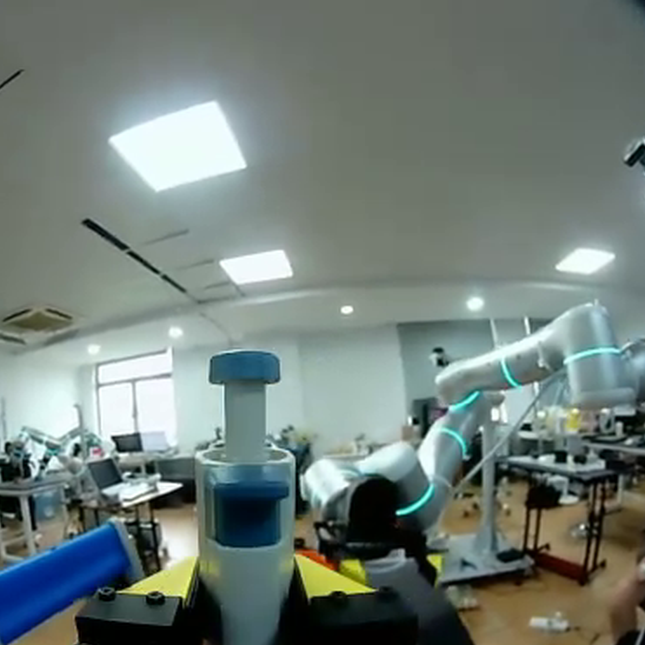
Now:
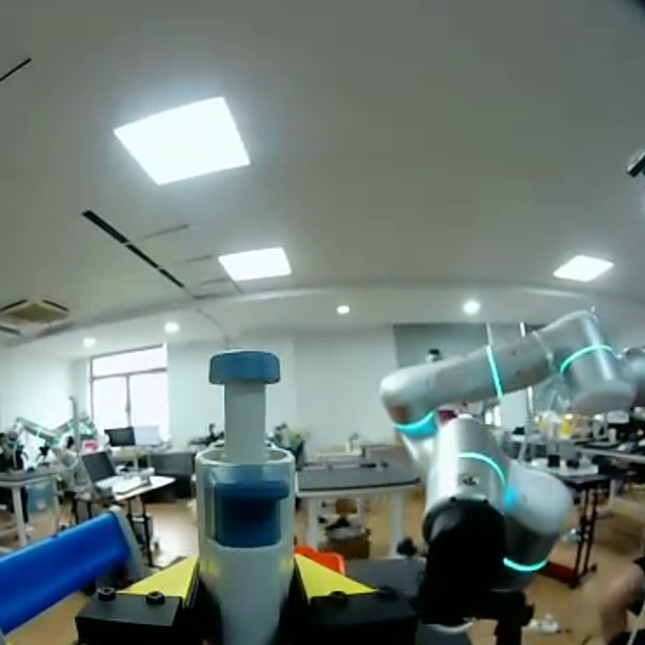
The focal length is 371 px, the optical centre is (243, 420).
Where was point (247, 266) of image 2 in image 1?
[249, 270]
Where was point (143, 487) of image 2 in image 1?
[150, 493]
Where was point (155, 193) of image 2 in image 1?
[153, 200]
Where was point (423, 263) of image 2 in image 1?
[425, 261]
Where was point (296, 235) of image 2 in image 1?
[295, 236]
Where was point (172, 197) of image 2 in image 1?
[171, 202]
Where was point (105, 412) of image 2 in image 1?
[111, 419]
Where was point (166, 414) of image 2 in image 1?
[172, 419]
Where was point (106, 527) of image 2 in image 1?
[107, 535]
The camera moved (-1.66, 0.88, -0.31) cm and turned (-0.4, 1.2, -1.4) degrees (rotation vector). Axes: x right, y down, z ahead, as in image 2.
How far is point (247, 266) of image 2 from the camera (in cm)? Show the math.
In image 1: (249, 270)
Lens distortion: too large to triangulate
Estimated depth ≈ 331.1 cm
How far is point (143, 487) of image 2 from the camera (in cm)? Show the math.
In image 1: (150, 493)
Lens distortion: small
With the camera's turn undone = (150, 493) rotated by (0.4, -1.2, 1.4) degrees = (140, 488)
Shift in x = 140 − 143 = -3 px, too small to triangulate
Estimated depth ≈ 241.7 cm
